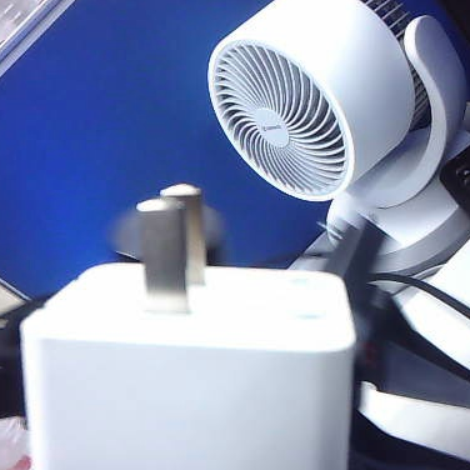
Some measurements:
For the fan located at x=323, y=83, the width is 22.5 cm.
